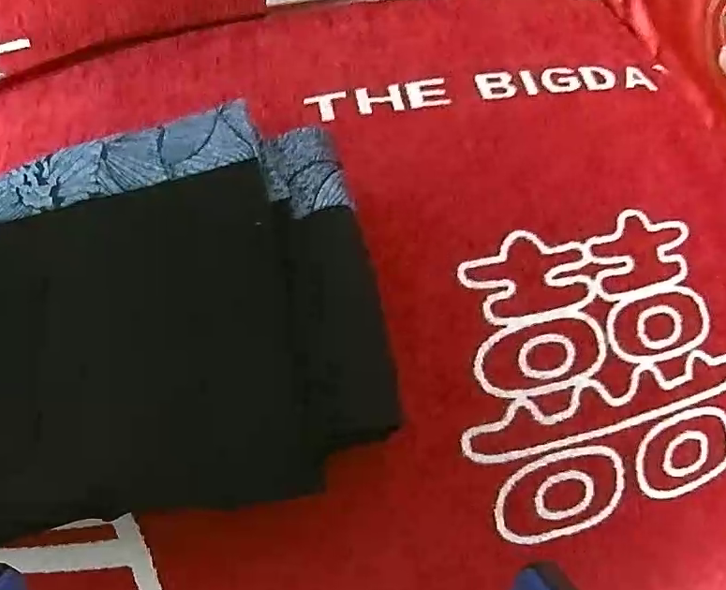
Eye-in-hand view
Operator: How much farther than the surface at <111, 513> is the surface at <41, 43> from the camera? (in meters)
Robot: approx. 0.14 m
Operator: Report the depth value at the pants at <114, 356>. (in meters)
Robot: approx. 0.24 m
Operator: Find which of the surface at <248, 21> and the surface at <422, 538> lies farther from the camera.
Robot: the surface at <248, 21>
